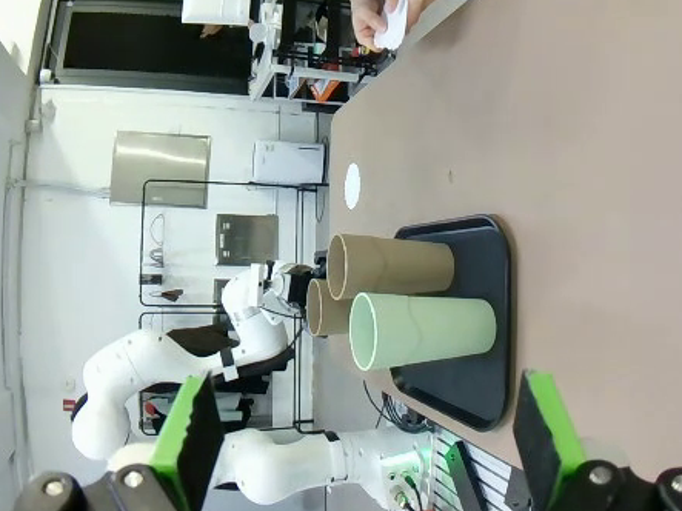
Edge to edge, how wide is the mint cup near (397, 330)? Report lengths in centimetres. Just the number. 7.1
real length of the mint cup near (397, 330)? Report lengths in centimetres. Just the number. 17.2
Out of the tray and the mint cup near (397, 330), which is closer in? mint cup
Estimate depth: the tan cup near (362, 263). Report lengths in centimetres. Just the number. 68.1
